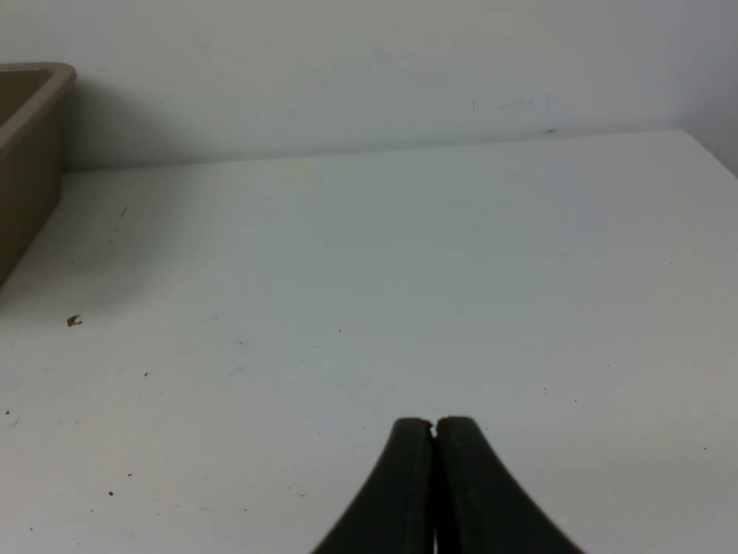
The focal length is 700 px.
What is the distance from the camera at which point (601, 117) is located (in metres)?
0.590

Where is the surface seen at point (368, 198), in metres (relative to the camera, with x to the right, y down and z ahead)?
(0.000, -0.058, 0.523)

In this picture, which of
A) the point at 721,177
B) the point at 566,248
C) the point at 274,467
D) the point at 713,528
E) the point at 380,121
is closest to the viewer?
the point at 713,528

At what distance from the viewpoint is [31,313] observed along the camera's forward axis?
426 mm

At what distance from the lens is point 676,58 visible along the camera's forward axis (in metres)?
0.562

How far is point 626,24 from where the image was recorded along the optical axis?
0.544 m

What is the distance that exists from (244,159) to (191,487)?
34.0 centimetres

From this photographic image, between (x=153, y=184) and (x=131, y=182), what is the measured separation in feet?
0.057

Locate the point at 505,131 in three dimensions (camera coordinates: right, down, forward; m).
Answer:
(0.117, -0.125, 0.594)

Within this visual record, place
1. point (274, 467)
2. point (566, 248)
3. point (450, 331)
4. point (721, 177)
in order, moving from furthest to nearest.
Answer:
point (721, 177), point (566, 248), point (450, 331), point (274, 467)

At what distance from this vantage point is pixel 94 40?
533 mm

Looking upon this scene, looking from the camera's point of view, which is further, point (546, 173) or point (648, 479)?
point (546, 173)

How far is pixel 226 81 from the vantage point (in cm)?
55.6

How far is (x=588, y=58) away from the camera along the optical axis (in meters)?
0.560

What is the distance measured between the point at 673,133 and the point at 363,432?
0.421 meters

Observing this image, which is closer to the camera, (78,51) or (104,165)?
(78,51)

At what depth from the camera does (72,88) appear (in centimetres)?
55.3

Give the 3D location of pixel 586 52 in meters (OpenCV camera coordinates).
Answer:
(0.175, -0.181, 0.557)

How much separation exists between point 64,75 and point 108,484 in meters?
0.314

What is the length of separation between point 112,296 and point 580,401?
28.3cm

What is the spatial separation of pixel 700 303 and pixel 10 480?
0.367 meters

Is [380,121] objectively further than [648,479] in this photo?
Yes

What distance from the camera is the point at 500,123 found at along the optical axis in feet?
1.934
